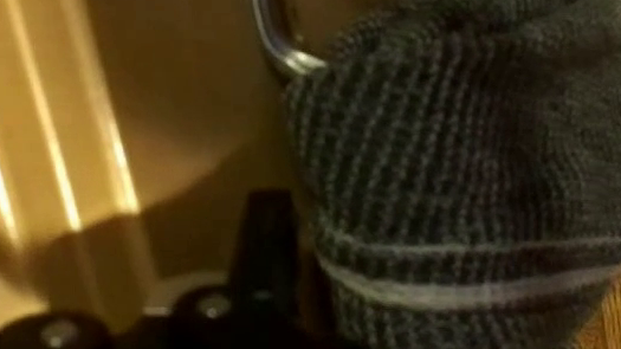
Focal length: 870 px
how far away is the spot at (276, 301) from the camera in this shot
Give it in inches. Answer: Approximately 5.0 in.
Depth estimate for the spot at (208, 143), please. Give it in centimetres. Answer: About 15.8 cm from the camera.
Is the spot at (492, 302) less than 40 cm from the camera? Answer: Yes
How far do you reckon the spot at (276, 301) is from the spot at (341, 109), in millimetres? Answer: Roughly 52 mm in a straight line.
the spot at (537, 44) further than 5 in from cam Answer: Yes
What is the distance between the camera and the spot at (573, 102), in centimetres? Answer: Roughly 21.5 cm.
